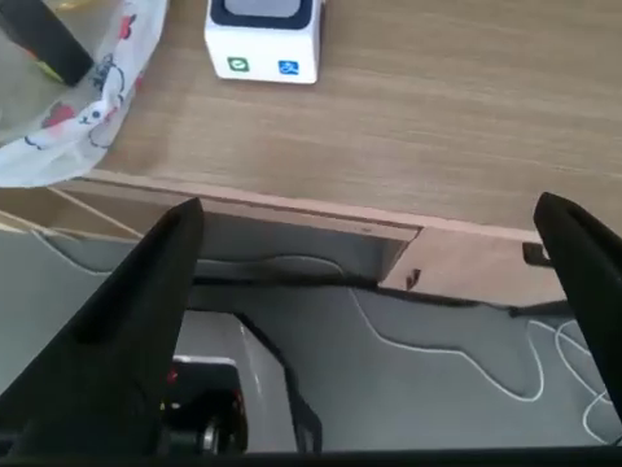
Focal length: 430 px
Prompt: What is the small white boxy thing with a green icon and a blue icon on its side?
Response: Payment code scanner

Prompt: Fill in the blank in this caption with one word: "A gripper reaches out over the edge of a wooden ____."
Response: Table

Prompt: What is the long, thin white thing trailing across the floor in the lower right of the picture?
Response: It is a white cable lying loosely on the grey floor.

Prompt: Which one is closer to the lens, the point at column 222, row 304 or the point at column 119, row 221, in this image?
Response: point at column 119, row 221

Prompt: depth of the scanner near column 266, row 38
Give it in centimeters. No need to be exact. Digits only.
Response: 36

